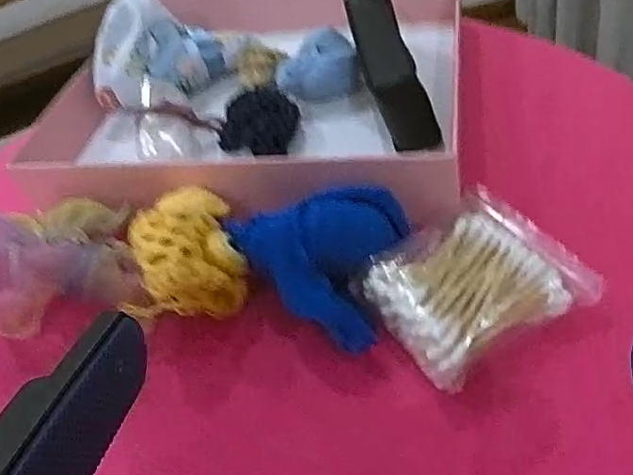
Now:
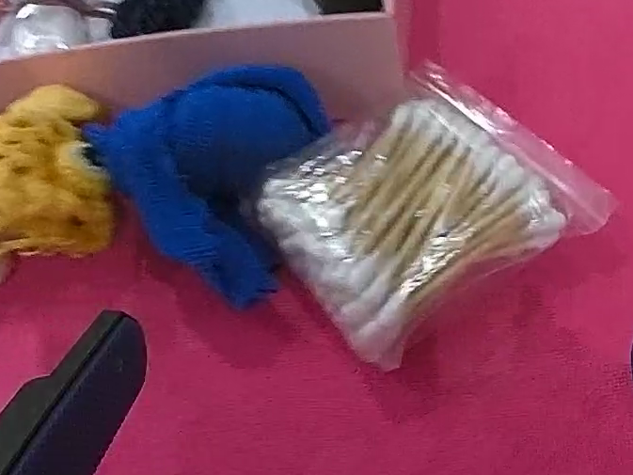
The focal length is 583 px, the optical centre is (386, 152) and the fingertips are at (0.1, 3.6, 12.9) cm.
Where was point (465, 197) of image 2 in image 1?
[506, 280]
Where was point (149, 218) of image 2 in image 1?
[286, 291]
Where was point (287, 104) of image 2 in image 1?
[381, 215]
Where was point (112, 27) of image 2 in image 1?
[221, 140]
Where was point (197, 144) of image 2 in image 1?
[324, 241]
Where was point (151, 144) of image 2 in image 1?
[290, 239]
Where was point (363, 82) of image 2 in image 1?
[433, 201]
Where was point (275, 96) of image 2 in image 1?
[373, 208]
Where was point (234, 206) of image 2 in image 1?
[345, 284]
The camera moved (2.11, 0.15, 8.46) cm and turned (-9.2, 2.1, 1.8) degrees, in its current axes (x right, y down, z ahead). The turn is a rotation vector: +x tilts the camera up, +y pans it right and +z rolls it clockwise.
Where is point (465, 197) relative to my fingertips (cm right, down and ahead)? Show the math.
Same point in image 1: (506, 280)
Lens distortion: too large to triangulate
Depth by eye ≈ 16.7 cm
Right of the camera = (x - centre x) * depth / focal length = (465 - 386) * 16.7 / 583 = 2.3 cm
Down from the camera = (y - centre y) * depth / focal length = (197 - 152) * 16.7 / 583 = 1.3 cm
Offset = (right, down, depth) - fingertips = (2.3, 1.3, 16.7) - (0.1, 3.6, 12.9) = (2.2, -2.3, 3.8) cm
Would closing now pinch that exact spot? no
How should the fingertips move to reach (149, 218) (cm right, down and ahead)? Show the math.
Same point in image 1: (286, 291)
Lens distortion: too large to triangulate
Depth by eye ≈ 16.8 cm
Right of the camera ≈ -7.3 cm
Down from the camera ≈ 2.1 cm
Offset = (right, down, depth) - fingertips = (-7.3, 2.1, 16.8) - (0.1, 3.6, 12.9) = (-7.4, -1.5, 3.9) cm
Would closing now pinch that exact spot? no
